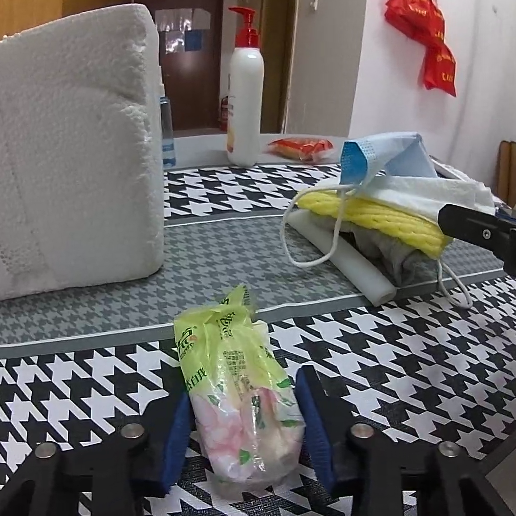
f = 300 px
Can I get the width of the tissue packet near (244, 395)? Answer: 3.6 centimetres
